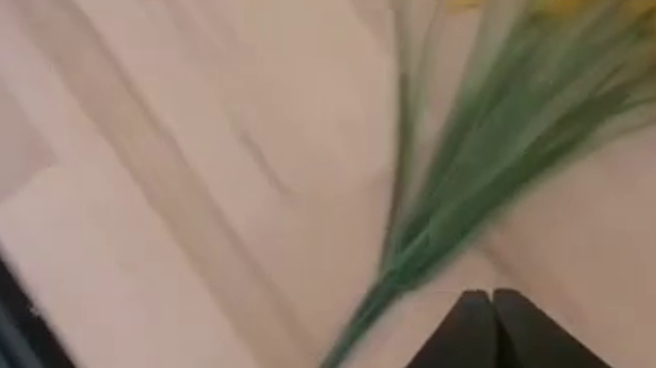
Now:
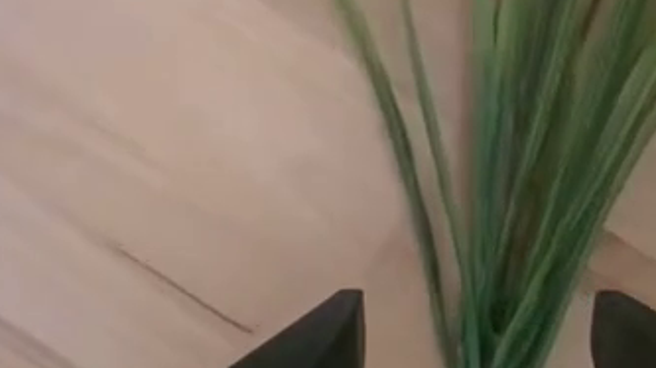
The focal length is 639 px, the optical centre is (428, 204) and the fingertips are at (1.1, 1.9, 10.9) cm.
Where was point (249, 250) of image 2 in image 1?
[306, 156]
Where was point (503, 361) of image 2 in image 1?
[405, 261]
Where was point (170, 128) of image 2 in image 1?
[287, 74]
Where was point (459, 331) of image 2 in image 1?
[393, 239]
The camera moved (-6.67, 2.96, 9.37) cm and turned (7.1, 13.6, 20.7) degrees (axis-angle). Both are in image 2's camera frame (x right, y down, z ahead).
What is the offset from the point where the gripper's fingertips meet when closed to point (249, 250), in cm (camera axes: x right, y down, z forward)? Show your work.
Match in image 1: (306, 156)
Lens distortion: small
Without the rotation = (306, 156) rotated by (-7.1, -13.6, -20.7) degrees = (145, 312)
Shift in x = 145 - 249 = -104 px
Pixels from centre = 145 - 428 = -283 px
Depth = (focal length × move right - pixels from centre × move ahead) / shift = (639 × (-6.67) - (-283) × 9.37) / (-104) = (-4262.13 - (-2651.71)) / (-104) = -1610.42 / (-104) = 15.5 cm
Right of the camera = (x - centre x) × depth / focal length = (249 - 428) × 15.5 / 639 = -4.3 cm
Down from the camera = (y - centre y) × depth / focal length = (250 - 204) × 15.5 / 639 = 1.1 cm
Offset = (right, down, depth) - fingertips = (-4.3, 1.1, 15.5) - (1.1, 1.9, 10.9) = (-5.4, -0.8, 4.6) cm
Between the fingers? no
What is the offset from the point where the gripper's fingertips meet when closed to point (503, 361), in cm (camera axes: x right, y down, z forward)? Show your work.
Match in image 1: (405, 261)
Lens distortion: small
Without the rotation = (405, 261) rotated by (-7.1, -13.6, -20.7) degrees = (288, 377)
Shift in x = 288 - 503 = -215 px
Pixels from centre = 288 - 428 = -140 px
Depth = (focal length × move right - pixels from centre × move ahead) / shift = (639 × (-6.67) - (-140) × 9.37) / (-215) = (-4262.13 - (-1311.8)) / (-215) = -2950.33 / (-215) = 13.7 cm
Right of the camera = (x - centre x) × depth / focal length = (503 - 428) × 13.7 / 639 = 1.6 cm
Down from the camera = (y - centre y) × depth / focal length = (361 - 204) × 13.7 / 639 = 3.4 cm
Offset = (right, down, depth) - fingertips = (1.6, 3.4, 13.7) - (1.1, 1.9, 10.9) = (0.5, 1.5, 2.8) cm
Between the fingers? no
